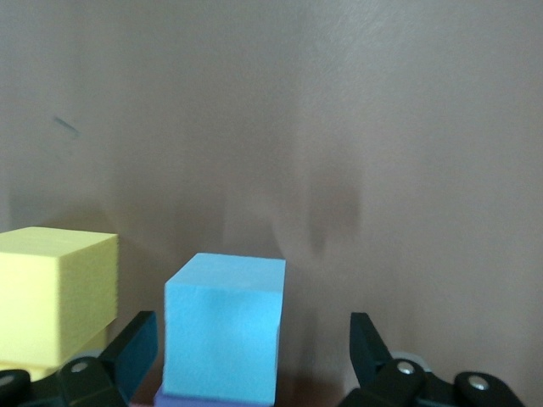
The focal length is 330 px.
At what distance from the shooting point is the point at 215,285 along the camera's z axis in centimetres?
15.8

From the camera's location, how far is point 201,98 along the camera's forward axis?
209mm

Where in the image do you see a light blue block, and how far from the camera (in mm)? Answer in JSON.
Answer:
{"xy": [222, 326], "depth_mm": 157}

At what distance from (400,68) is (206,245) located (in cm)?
16.7

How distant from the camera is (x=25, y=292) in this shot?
0.550ft

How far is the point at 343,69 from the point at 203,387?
19.5 centimetres

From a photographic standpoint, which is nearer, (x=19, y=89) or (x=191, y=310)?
(x=191, y=310)

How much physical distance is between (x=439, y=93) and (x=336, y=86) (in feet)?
0.209

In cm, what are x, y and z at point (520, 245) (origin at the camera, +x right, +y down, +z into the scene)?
(15.8, 2.5, 20.9)

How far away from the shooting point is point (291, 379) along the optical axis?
22.7cm

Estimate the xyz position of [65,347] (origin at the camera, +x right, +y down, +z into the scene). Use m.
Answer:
(-0.113, 0.076, 0.177)

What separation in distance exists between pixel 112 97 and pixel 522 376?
0.328 m

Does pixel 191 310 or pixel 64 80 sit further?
pixel 64 80

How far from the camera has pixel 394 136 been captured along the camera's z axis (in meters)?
0.205

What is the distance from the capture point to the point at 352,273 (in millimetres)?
217

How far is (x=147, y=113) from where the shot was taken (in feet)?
0.694

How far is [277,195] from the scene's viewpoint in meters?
0.213
